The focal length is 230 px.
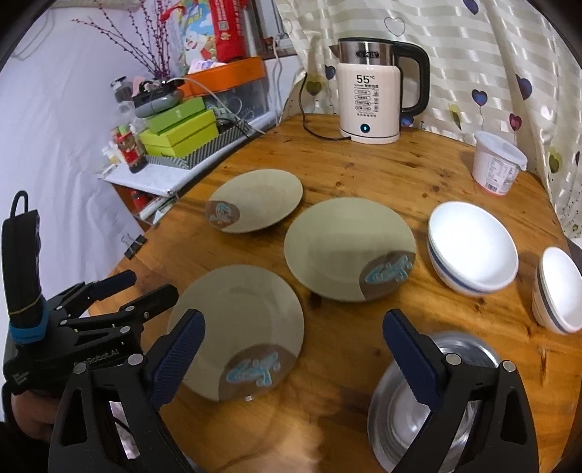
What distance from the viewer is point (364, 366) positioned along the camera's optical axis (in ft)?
0.57

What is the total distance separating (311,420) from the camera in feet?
0.48

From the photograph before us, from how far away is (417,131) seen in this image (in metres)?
0.48

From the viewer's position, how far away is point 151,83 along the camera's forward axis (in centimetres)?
44.0

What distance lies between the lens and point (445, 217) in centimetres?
20.1

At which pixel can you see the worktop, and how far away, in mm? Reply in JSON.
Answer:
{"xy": [330, 169], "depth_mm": 388}

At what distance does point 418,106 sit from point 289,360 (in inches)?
20.52

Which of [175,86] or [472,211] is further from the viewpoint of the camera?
[175,86]

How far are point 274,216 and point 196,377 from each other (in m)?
0.22

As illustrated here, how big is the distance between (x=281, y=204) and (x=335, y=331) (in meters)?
0.19

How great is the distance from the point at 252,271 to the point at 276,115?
0.63m

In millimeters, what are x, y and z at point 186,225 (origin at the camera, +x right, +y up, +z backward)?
(-173, 19, -349)

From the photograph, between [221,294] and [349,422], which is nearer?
[349,422]

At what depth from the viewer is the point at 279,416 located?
0.15m

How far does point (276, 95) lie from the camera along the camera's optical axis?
0.68 metres

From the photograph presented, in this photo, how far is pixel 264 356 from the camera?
18.8cm

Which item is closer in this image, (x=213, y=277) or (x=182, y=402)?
(x=182, y=402)

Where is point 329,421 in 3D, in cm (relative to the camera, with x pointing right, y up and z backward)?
(3.2, -15.6, -14.4)
